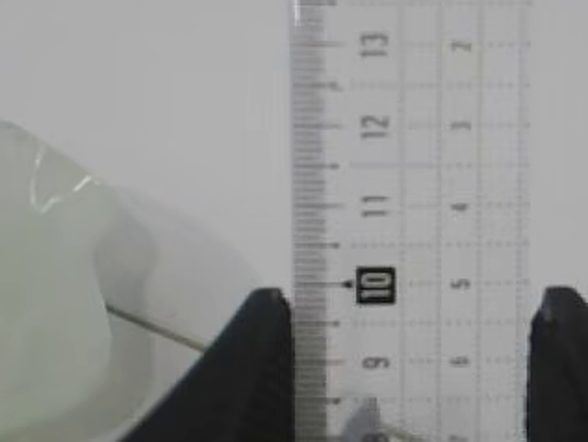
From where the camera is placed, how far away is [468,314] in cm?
12.6

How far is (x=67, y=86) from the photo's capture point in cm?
46.5

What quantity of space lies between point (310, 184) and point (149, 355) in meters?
0.215

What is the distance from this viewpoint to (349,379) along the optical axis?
129 mm

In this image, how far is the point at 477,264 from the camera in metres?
0.125

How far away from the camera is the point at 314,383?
0.427 feet

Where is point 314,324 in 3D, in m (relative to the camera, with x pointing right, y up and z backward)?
(0.003, -0.014, -0.128)

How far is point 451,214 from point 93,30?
418 millimetres

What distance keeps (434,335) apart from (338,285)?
1.5 centimetres

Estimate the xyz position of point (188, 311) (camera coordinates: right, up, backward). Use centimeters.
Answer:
(-3.7, -3.2, -34.3)

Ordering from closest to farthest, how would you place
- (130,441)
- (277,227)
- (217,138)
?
(130,441) < (277,227) < (217,138)

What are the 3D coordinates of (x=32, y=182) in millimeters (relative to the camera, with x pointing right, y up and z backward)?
(-89, 14, -331)

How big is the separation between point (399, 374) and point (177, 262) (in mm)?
242

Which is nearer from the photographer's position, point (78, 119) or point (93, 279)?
point (93, 279)

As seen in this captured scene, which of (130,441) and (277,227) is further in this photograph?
(277,227)

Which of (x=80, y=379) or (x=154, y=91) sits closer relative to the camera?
(x=80, y=379)

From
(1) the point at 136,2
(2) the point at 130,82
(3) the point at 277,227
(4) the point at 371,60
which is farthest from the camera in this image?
(1) the point at 136,2

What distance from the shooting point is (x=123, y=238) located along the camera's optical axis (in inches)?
14.79

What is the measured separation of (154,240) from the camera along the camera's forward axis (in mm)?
373

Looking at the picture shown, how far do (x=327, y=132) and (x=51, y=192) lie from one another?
219 millimetres

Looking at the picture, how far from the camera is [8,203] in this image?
1.102 feet

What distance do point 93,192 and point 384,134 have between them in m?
0.209

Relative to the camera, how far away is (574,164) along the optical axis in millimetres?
394
